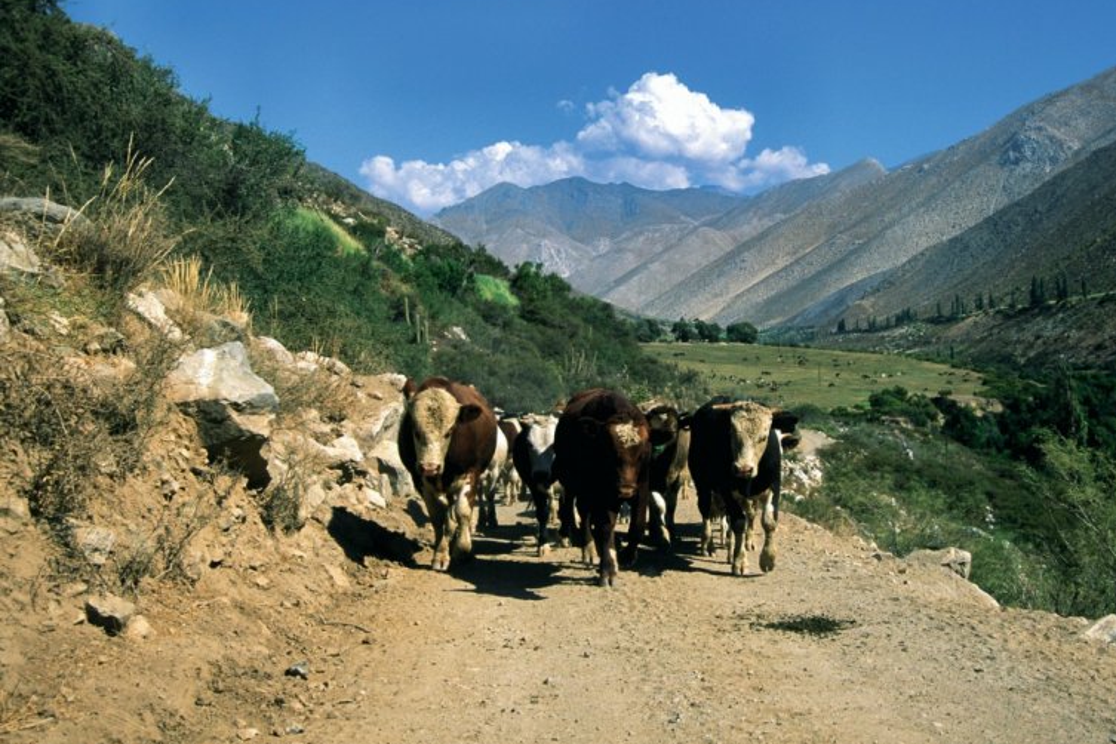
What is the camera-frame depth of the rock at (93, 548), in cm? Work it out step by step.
Opposite edges: (72, 540), (115, 540)
Physical size across the view ≈ 30.8 cm
Size in pixels = 115 - 72 = 43 px
Focal length ≈ 910 px
Depth = focal length * physical size / size in pixels = 910 * 30.8 / 43 = 651.8 cm
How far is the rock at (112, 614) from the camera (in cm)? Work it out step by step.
Opposite edges: (84, 613), (135, 613)
Physical size across the view ≈ 34.4 cm
Size in pixels = 135 - 84 = 51 px
Depth = focal length * physical size / size in pixels = 910 * 34.4 / 51 = 613.8 cm
